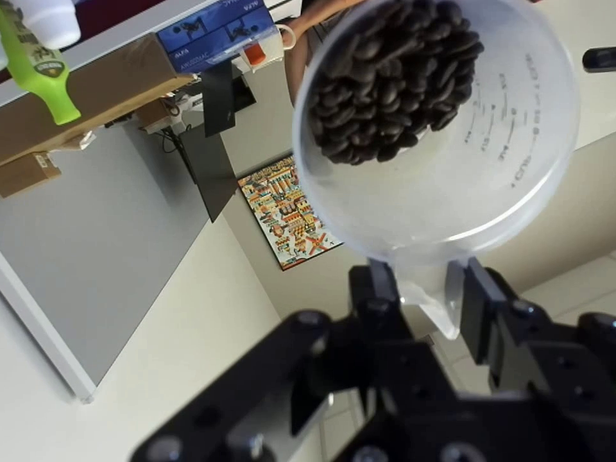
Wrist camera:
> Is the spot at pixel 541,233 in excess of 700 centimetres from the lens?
No.
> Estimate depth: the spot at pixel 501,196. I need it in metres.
0.157 metres.
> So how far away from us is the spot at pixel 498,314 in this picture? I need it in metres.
0.121 metres.
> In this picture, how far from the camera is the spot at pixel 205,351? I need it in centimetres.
210.2 centimetres.
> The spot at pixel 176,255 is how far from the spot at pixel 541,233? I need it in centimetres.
279.8 centimetres.
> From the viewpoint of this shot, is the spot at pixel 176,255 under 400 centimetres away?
Yes.
